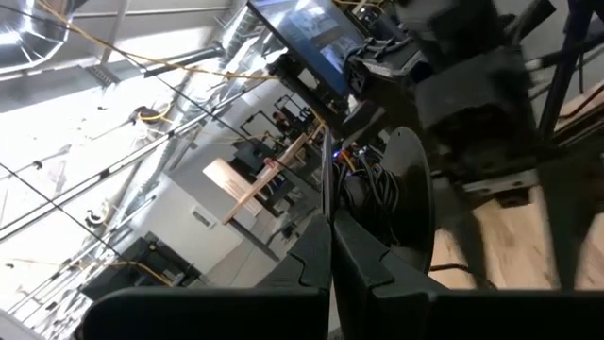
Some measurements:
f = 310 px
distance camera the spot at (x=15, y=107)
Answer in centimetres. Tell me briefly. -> The spot at (x=15, y=107) sits 233.2 cm from the camera.
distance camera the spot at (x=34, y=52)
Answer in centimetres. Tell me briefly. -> The spot at (x=34, y=52) sits 194.7 cm from the camera.
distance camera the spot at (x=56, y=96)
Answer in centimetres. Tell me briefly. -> The spot at (x=56, y=96) sits 259.9 cm from the camera.
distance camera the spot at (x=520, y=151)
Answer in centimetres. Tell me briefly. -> The spot at (x=520, y=151) sits 20.0 cm from the camera.
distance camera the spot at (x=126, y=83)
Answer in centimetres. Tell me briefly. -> The spot at (x=126, y=83) sits 326.9 cm from the camera.
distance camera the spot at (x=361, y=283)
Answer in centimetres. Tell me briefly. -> The spot at (x=361, y=283) sits 6.4 cm from the camera.
